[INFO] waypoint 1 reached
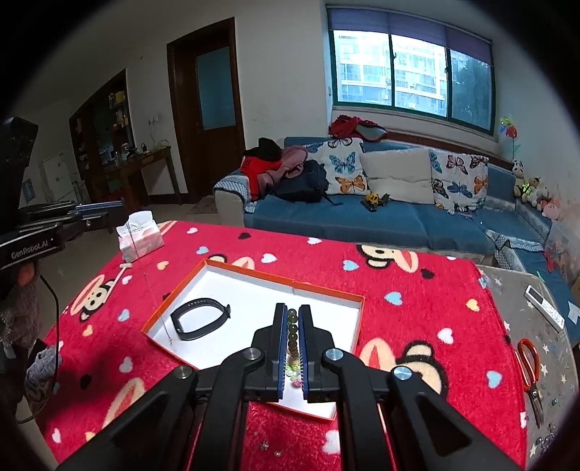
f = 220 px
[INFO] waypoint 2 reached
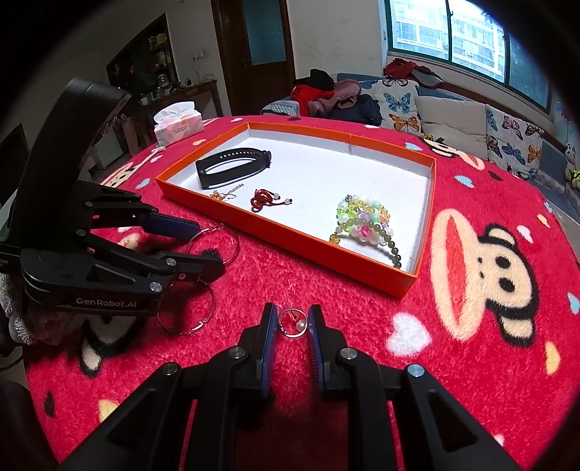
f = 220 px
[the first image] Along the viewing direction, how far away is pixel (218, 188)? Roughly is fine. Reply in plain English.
Pixel (218, 188) sits about 133 cm away.

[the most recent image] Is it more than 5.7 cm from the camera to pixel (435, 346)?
yes

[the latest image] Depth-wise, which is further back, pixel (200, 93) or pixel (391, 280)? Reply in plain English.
It's pixel (200, 93).

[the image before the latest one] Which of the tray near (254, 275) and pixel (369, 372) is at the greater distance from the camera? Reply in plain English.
The tray near (254, 275) is further away.

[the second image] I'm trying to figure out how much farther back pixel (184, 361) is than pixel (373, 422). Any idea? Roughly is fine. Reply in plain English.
8 cm.

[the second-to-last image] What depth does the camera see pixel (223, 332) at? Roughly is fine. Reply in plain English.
30 cm or so.

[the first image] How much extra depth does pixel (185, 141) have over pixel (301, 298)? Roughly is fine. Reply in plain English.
That's about 178 cm.

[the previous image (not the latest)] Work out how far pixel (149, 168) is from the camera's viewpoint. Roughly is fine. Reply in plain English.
Pixel (149, 168) sits about 238 cm away.

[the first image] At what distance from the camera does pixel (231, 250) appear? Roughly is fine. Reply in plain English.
Pixel (231, 250) sits about 48 cm away.

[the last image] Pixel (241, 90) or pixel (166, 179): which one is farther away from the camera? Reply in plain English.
Pixel (241, 90), by depth.

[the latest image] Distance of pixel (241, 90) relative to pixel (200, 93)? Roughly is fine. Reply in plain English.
Estimated: 50 cm.

